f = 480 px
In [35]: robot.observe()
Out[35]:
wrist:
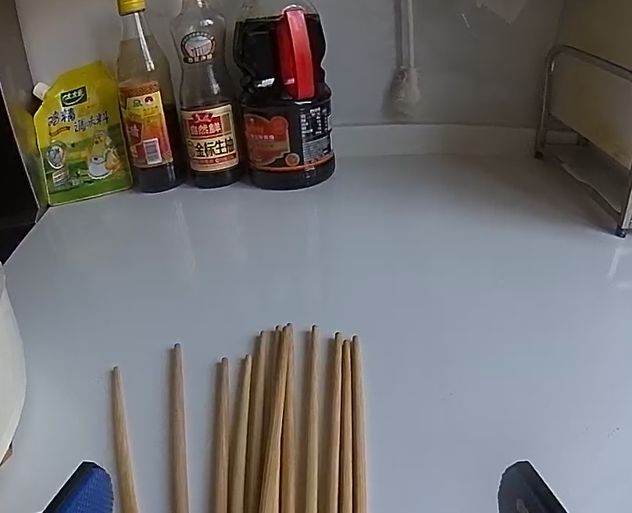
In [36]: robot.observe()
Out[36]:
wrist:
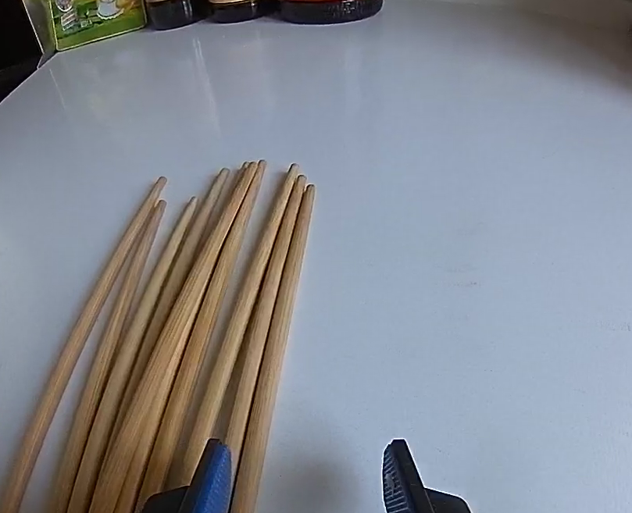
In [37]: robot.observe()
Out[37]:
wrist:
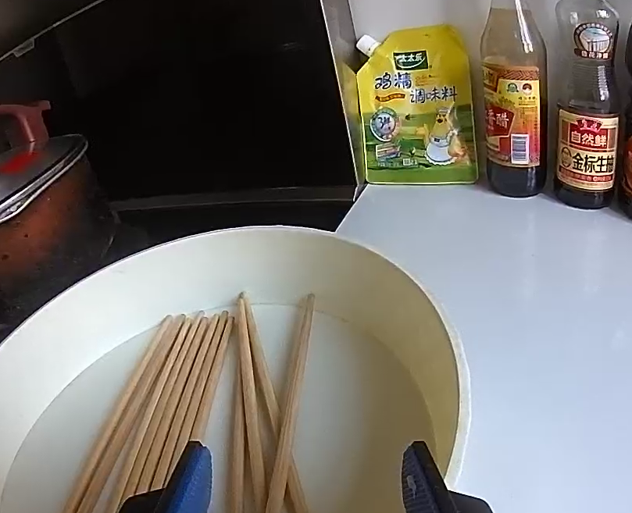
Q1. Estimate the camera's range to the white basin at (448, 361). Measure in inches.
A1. 7.7 inches

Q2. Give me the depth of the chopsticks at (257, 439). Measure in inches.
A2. 9.1 inches

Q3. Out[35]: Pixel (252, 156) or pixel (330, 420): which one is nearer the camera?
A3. Pixel (330, 420)

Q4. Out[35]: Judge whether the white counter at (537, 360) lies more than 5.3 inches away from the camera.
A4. Yes

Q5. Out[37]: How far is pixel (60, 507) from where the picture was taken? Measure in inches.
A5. 8.5 inches

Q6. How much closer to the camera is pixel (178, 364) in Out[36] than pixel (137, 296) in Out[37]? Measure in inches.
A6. 6.7 inches

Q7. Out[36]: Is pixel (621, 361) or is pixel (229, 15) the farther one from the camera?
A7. Pixel (229, 15)

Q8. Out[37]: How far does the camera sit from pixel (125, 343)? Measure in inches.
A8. 13.0 inches

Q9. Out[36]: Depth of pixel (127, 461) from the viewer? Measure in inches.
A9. 5.1 inches

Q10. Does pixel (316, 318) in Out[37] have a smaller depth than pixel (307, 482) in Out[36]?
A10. No

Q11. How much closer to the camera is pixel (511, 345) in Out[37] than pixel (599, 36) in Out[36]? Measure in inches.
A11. 3.9 inches

